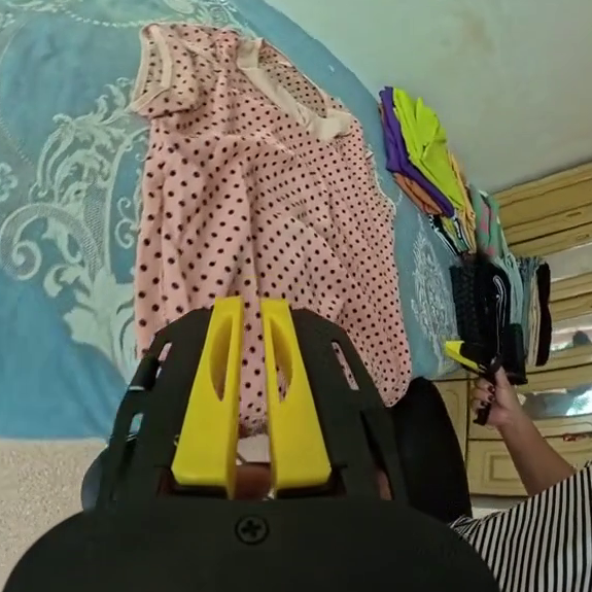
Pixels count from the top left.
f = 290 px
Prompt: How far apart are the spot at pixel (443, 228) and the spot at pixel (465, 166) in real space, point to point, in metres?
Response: roughly 0.753 m

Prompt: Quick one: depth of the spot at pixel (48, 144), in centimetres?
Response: The camera is 18.8 cm from the spot at pixel (48, 144).

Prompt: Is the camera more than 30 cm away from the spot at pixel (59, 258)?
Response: No

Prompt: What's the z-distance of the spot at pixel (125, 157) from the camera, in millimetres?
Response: Depth: 249 mm.

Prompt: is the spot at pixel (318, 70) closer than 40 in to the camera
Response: Yes

